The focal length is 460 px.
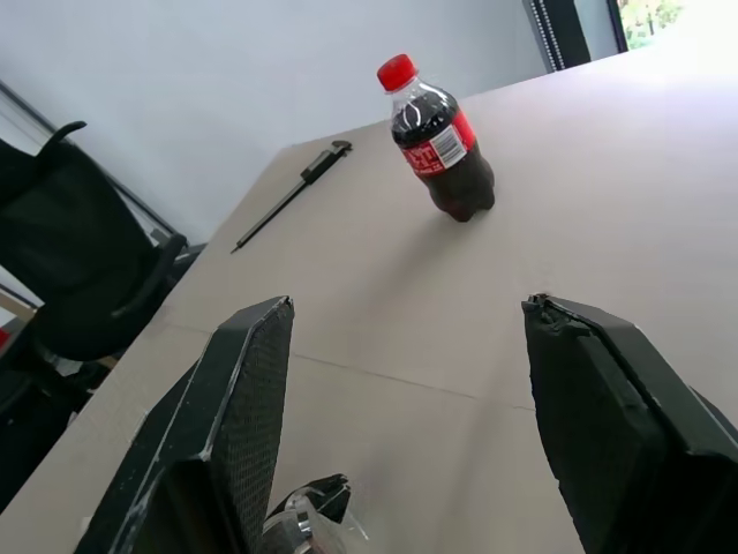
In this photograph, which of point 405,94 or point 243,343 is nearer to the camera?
point 243,343

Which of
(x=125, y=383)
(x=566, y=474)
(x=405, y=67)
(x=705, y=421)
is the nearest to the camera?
(x=705, y=421)

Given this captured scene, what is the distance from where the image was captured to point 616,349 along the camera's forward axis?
7.0cm

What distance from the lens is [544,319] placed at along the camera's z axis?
9.1cm

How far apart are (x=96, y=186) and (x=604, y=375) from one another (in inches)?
43.62

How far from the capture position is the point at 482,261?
1.229ft

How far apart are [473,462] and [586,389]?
223 millimetres

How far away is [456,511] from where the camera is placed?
0.848ft

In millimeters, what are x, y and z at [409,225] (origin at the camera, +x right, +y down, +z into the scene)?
(46, -53, 458)

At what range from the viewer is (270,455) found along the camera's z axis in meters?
0.079

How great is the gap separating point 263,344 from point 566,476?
0.190ft

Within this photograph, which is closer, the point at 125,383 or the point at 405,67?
the point at 405,67

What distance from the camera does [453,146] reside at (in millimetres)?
362

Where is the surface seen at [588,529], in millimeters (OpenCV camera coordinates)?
(36, 40, 72)

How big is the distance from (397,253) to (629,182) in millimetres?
203

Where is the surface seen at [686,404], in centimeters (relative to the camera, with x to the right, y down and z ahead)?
(4.3, 1.7, 6.0)

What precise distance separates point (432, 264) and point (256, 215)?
0.396 metres

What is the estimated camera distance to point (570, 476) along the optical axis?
78mm

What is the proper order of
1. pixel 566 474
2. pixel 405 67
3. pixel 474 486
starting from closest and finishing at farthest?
pixel 566 474 → pixel 474 486 → pixel 405 67

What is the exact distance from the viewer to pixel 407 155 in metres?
0.377

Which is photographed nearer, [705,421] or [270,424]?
[705,421]

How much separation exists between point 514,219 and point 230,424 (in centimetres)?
35.8

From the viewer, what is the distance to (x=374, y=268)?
0.450 metres
